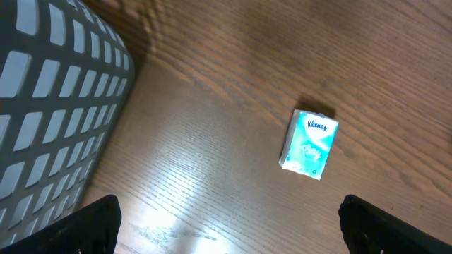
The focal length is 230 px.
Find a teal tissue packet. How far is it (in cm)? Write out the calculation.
Position in the image: (309, 144)
Endpoints: (298, 173), (317, 113)
Span in the image = sqrt((317 - 298)^2 + (173 - 113)^2) = 63 px
True span: about 7.6 cm
Depth = focal length * true span / span in the image = 230 * 7.6 / 63 = 27.7 cm
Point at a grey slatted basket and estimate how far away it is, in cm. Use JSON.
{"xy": [49, 106], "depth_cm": 15.2}
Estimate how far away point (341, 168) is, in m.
0.306
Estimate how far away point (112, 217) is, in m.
0.093
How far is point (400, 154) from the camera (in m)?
0.301
